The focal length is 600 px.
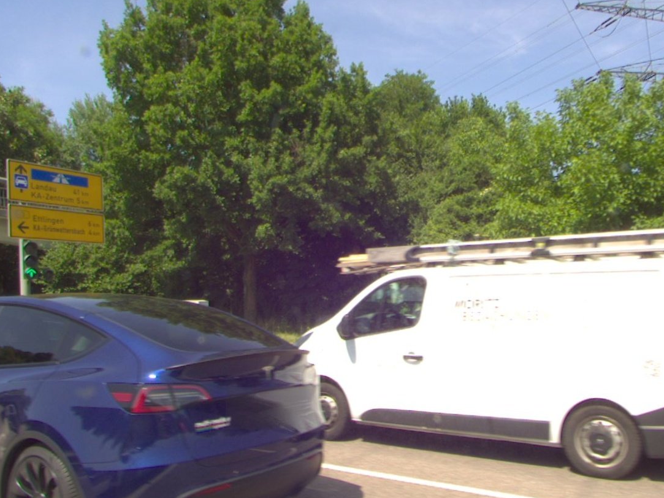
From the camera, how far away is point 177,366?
345cm

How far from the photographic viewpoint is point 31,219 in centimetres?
1987

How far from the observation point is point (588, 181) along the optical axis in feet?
51.2

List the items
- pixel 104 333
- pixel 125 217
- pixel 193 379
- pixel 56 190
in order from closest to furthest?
pixel 193 379 < pixel 104 333 < pixel 56 190 < pixel 125 217

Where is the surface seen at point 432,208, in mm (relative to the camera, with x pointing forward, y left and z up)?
(25220, -4250, 1630)

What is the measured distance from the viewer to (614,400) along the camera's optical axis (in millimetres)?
4944

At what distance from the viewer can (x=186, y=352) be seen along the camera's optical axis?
356cm

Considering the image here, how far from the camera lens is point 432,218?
24.3 m

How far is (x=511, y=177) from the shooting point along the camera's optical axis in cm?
1984

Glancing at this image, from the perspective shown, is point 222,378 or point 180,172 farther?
point 180,172

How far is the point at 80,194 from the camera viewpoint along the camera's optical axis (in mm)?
21221

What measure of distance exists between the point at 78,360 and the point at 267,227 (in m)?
18.0

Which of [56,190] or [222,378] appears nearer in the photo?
[222,378]

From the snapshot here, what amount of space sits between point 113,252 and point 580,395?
77.2 feet

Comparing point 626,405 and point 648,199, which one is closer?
point 626,405

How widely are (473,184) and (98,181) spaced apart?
14.8 meters

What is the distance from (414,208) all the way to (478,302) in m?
20.3

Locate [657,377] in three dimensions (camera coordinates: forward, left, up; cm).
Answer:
(476, -273, -103)

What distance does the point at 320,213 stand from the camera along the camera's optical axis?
22024 mm

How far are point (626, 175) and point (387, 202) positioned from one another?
32.0 ft

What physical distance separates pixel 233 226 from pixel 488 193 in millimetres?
10905

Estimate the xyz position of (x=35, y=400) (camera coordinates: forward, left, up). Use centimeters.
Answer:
(357, 169, -84)

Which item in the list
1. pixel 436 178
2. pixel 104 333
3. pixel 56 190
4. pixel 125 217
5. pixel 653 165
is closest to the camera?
pixel 104 333
